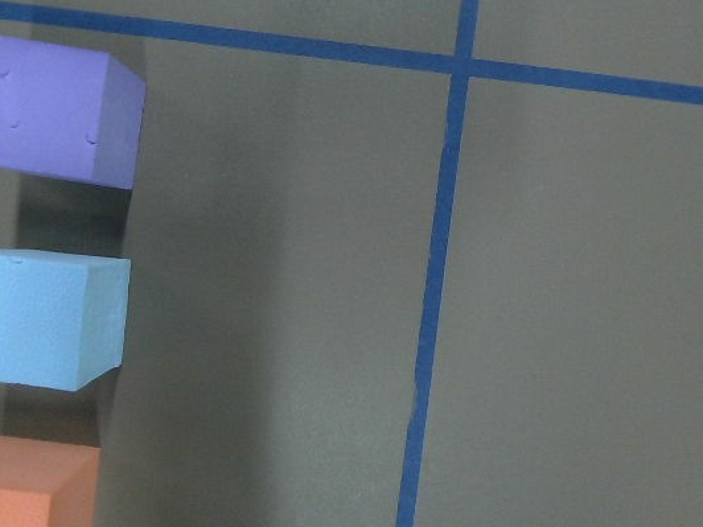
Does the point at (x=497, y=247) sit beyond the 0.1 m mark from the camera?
yes
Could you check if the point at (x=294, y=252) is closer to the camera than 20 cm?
no
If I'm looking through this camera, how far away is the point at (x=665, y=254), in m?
Roughly 0.36 m from the viewpoint.
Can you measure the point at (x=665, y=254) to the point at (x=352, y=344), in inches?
It comes to 7 in.
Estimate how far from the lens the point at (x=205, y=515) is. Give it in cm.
It's 35 cm away.
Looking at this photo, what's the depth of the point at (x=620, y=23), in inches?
Approximately 14 in.
